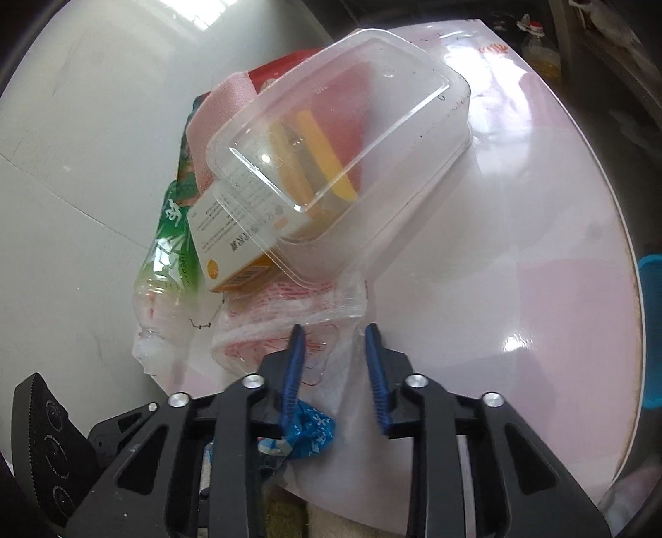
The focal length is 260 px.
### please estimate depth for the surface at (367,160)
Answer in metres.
~0.091 m

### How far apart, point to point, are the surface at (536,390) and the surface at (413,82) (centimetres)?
~13.5 cm

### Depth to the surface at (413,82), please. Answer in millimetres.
~81 mm

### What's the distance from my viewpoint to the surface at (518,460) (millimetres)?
~42 mm

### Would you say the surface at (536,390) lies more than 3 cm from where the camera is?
yes

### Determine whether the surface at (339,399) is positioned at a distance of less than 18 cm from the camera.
yes

